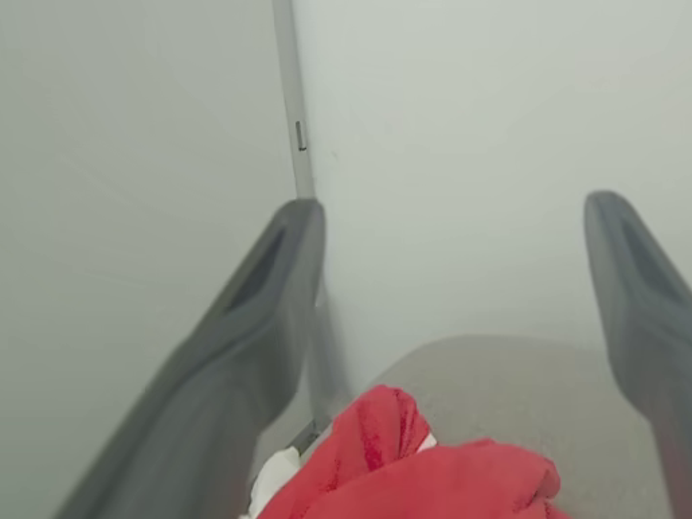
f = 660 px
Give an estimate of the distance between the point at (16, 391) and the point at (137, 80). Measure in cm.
The distance from the point at (16, 391) to the point at (137, 80) is 27.1 cm.

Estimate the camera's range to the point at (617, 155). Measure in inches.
The point at (617, 155) lies at roughly 23.4 in from the camera.

